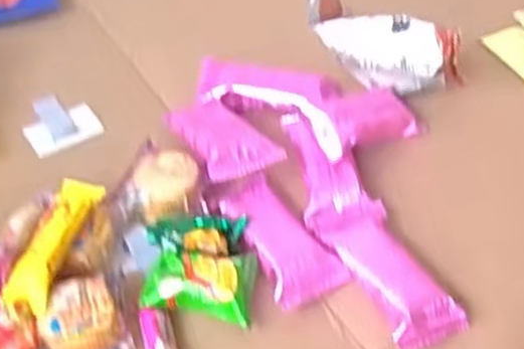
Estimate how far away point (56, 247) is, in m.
0.427
